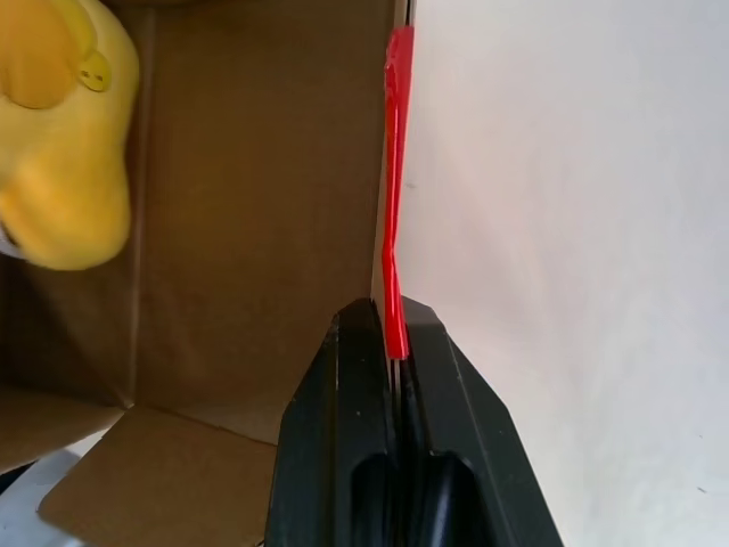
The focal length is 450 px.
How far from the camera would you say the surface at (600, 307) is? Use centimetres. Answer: I'd say 12.8 centimetres.
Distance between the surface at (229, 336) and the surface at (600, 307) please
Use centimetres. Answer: 12.4 centimetres or so.
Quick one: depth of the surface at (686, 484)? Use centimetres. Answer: Roughly 12.3 centimetres.
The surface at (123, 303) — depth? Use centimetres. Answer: The surface at (123, 303) sits about 18.0 centimetres away.
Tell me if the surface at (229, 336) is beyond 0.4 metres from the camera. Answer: no
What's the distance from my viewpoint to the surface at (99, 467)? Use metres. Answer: Its depth is about 0.146 metres.
